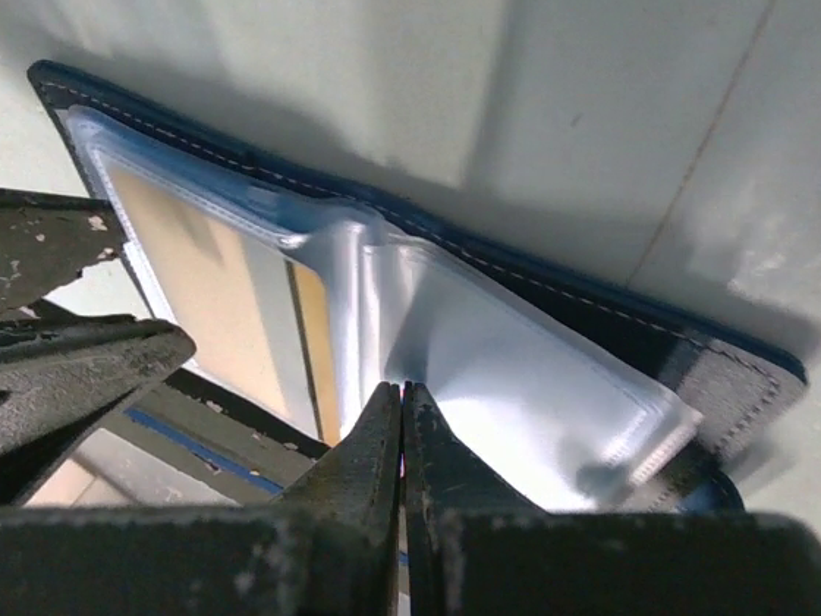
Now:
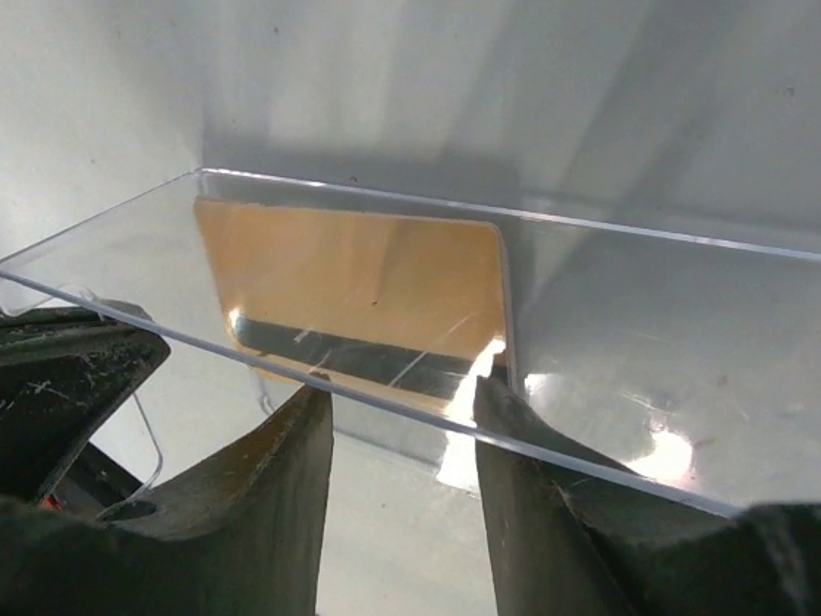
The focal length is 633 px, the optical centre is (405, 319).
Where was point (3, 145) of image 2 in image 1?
out of view
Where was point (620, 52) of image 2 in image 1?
out of view
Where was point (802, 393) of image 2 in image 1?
out of view
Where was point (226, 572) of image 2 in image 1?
on the gripper
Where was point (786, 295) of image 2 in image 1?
out of view
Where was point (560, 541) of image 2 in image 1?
on the gripper
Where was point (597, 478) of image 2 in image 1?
on the gripper
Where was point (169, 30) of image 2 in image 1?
out of view
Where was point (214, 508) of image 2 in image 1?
on the gripper
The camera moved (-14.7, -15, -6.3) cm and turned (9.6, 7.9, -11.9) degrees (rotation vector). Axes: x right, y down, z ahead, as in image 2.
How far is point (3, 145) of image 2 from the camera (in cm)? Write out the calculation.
In image 1: out of view, so can't triangulate
Depth by eye ≈ 21.8 cm
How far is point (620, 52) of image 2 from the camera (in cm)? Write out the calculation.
In image 1: out of view, so can't triangulate
Depth by eye ≈ 10.5 cm
